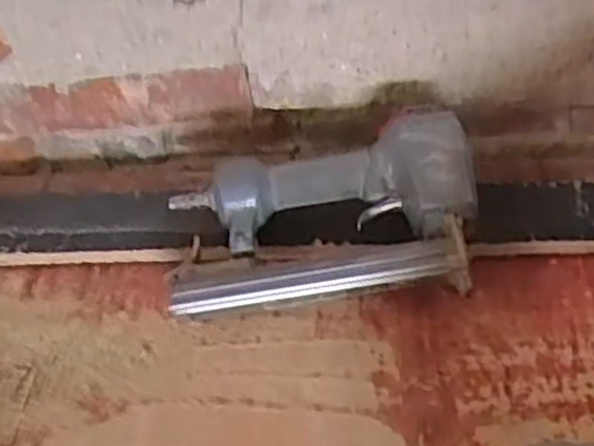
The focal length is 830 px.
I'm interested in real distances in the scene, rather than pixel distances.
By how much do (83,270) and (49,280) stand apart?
1.06 inches

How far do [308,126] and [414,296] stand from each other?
0.212m

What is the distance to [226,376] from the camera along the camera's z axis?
1.908 feet

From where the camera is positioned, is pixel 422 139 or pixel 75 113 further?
pixel 75 113

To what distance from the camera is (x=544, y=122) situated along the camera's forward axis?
2.450 ft

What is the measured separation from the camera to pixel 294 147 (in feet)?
2.544

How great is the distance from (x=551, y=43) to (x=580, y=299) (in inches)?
8.67

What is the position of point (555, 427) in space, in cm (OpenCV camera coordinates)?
(16.7, 13.2, 53.1)

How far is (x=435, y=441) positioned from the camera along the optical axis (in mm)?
532

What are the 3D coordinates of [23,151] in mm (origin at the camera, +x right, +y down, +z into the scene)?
(-261, -68, 794)

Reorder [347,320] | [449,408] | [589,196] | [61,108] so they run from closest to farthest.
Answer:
[449,408], [347,320], [589,196], [61,108]

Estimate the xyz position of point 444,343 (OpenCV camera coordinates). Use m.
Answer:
(0.105, 0.086, 0.590)

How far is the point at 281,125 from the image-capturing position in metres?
0.768

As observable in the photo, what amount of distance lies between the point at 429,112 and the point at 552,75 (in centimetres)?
13.7

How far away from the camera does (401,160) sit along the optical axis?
2.067ft

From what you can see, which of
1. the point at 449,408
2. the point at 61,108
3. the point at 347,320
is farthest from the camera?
the point at 61,108

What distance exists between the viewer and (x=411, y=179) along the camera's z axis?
623mm

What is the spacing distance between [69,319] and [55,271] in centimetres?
5.2

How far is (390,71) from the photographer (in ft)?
2.318

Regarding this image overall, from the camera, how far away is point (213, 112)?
0.751 m

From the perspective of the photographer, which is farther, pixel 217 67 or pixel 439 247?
pixel 217 67

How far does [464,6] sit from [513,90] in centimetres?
10.3

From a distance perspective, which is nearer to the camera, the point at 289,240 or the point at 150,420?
the point at 150,420
